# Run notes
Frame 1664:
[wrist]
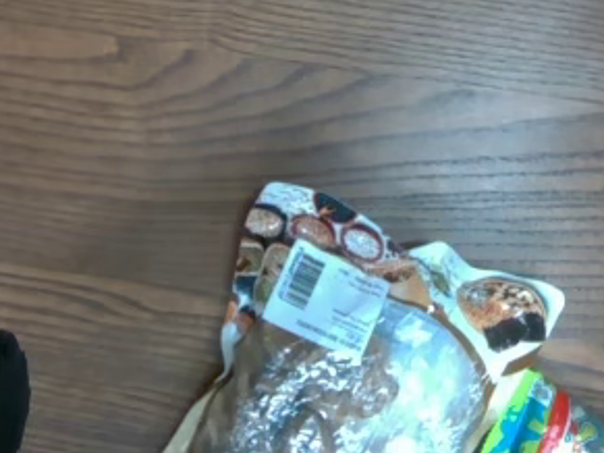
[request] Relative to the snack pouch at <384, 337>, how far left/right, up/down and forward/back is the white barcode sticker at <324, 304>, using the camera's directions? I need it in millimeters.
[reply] 27 millimeters left, 14 millimeters up, 2 millimeters forward.
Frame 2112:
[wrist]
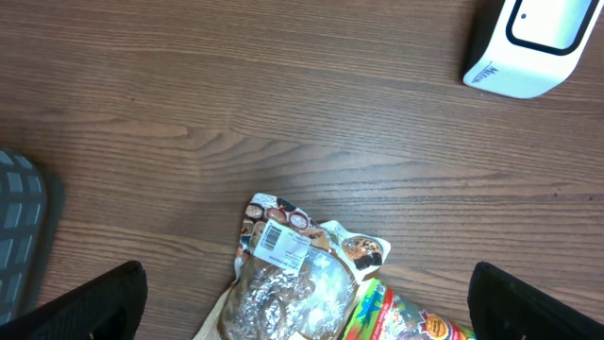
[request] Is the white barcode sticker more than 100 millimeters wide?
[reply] No.
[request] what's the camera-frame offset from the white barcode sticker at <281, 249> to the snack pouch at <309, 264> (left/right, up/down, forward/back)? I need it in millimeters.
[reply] 27 millimeters right, 14 millimeters down, 2 millimeters back.
